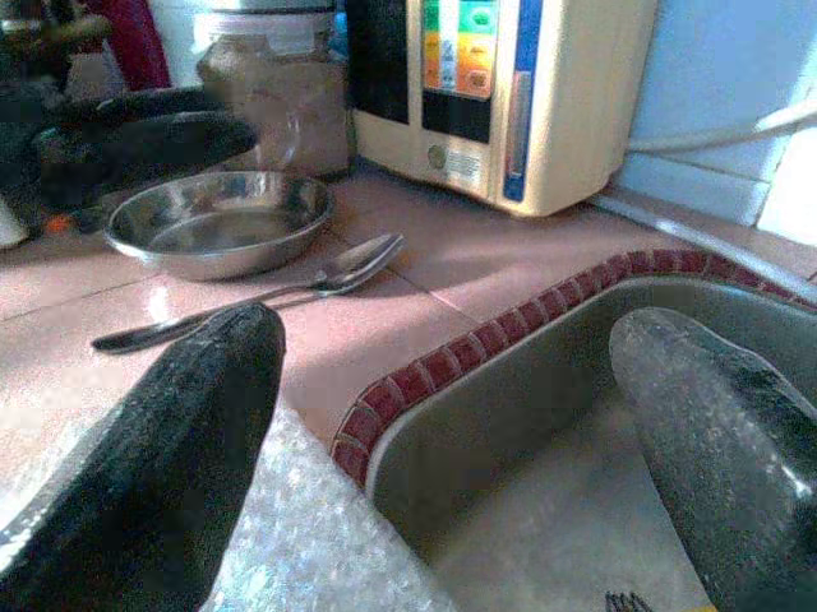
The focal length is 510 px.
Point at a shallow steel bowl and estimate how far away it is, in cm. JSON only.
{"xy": [216, 223], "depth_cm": 41.3}
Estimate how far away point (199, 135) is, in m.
0.24
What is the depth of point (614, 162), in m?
0.43
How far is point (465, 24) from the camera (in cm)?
35.2
